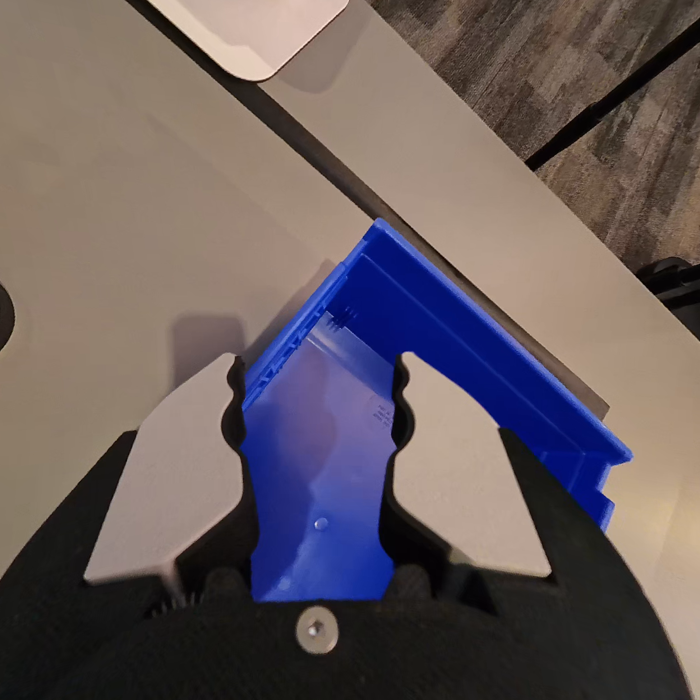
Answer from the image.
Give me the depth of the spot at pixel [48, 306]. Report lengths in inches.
8.5 inches
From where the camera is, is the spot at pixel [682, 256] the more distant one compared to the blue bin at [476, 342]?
Yes
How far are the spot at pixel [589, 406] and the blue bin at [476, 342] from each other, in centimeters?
22.3 centimeters
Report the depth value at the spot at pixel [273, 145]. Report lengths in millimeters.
302 millimeters
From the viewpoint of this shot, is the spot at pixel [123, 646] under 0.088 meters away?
Yes
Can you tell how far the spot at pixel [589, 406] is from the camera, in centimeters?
37.4 centimeters
